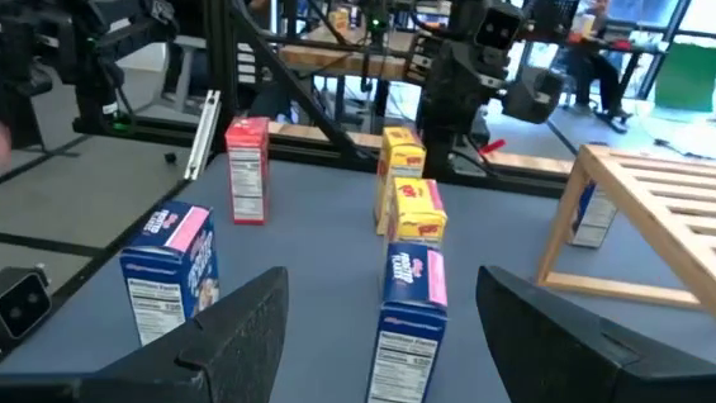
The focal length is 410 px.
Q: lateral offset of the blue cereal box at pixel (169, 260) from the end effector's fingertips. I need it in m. left: 0.133m
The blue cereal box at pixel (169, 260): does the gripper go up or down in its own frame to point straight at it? down
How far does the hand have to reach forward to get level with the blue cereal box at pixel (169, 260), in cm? about 15.0cm
